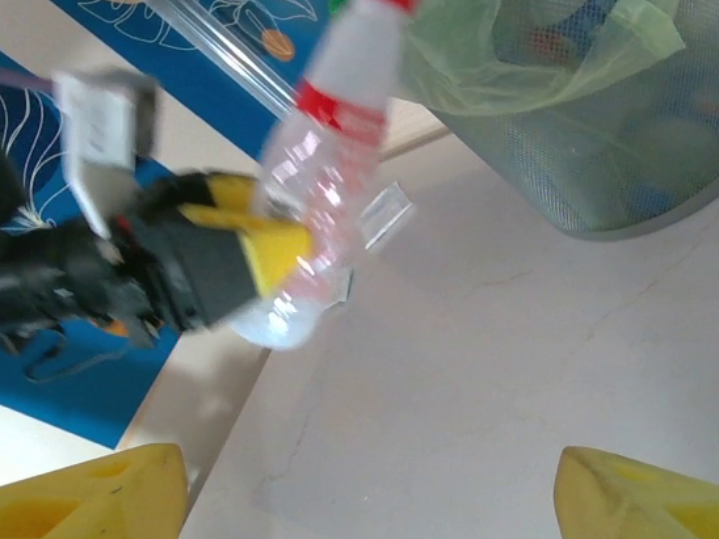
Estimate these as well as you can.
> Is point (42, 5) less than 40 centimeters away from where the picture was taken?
No.
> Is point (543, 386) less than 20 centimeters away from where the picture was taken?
No.
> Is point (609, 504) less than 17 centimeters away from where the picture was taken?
Yes.
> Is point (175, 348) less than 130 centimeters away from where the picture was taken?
Yes.
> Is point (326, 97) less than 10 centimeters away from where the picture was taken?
No.
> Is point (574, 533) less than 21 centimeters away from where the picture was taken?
Yes.
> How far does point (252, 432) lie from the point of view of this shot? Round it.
75 centimeters.
